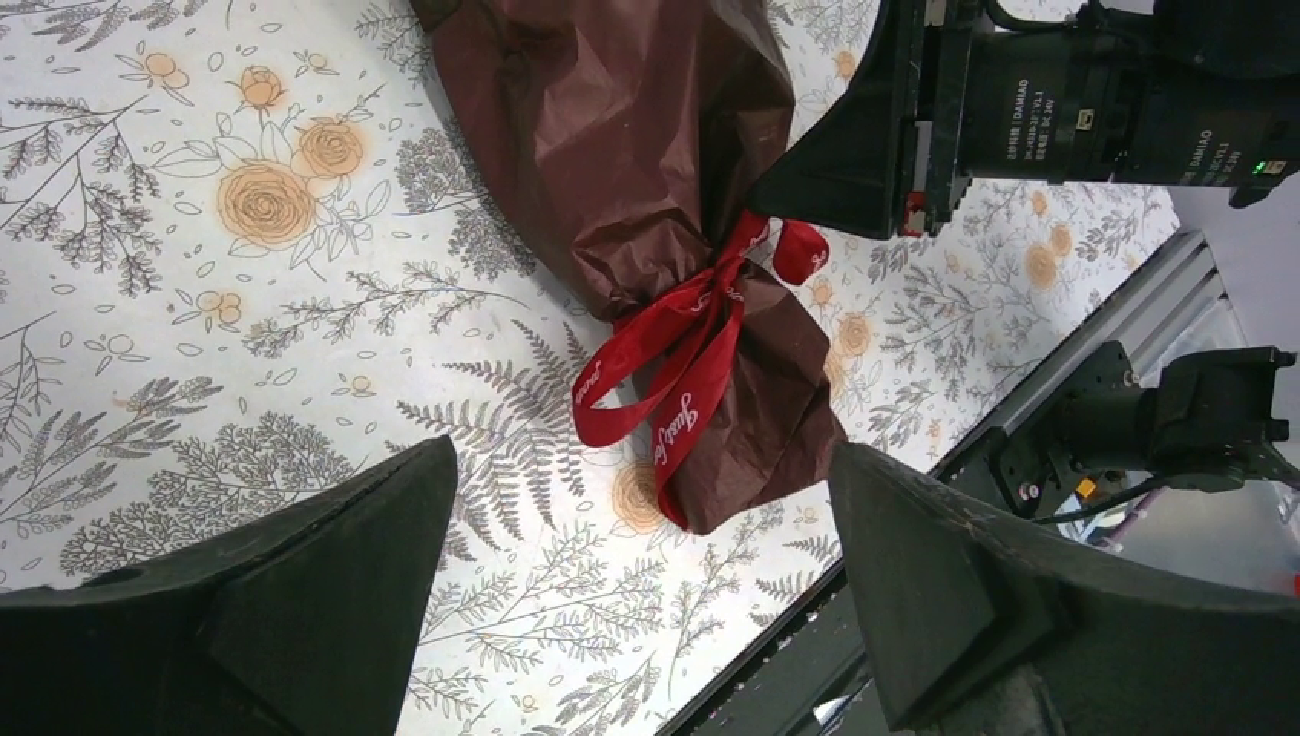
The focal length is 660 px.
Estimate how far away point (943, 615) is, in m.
0.094
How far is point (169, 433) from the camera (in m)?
0.278
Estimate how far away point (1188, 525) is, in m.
0.601
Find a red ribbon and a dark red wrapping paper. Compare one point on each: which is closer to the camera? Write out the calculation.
Red ribbon: pixel (684, 328), depth ≈ 34.5 cm
Dark red wrapping paper: pixel (620, 98), depth ≈ 30.7 cm
Comparison: 30.7 < 34.5
Closer: dark red wrapping paper
